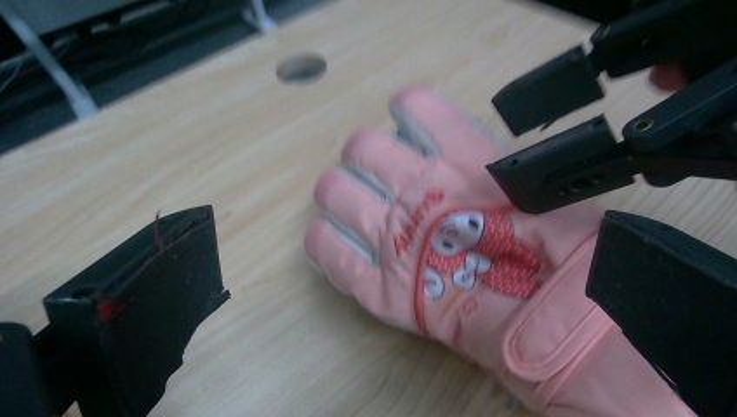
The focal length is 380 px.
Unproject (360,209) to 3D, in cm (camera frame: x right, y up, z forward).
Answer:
(-0.4, 0.0, 18.1)

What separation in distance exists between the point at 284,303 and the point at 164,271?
0.528 feet

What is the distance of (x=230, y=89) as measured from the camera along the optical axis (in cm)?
35.2

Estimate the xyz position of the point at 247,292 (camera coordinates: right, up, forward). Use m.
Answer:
(-0.073, -0.051, 0.229)

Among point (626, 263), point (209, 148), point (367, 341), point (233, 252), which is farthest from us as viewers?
point (209, 148)

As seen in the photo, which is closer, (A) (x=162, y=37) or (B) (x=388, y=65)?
(B) (x=388, y=65)

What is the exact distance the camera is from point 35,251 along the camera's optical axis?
256 mm

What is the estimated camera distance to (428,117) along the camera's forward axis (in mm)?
183

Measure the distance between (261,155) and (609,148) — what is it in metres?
0.24

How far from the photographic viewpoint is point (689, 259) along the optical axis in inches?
2.55

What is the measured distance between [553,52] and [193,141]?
1.110 feet

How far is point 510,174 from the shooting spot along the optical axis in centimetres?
12.8

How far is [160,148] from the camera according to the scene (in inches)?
12.18

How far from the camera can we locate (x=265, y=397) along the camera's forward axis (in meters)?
0.19

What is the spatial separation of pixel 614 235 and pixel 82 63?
1.91 meters

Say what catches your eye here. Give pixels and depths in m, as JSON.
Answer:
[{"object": "desk", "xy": [218, 148], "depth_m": 0.305}, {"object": "pink glove", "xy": [435, 242], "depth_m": 0.157}]

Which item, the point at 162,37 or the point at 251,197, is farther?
the point at 162,37

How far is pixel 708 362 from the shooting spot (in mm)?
63
